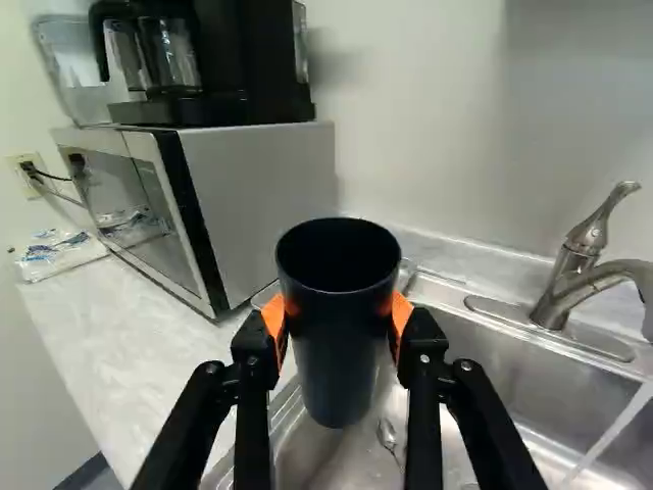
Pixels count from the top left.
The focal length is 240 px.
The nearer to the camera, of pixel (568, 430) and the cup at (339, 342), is the cup at (339, 342).
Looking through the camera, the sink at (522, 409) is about forty-five centimetres away.
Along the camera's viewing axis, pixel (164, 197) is thirty-two centimetres out.
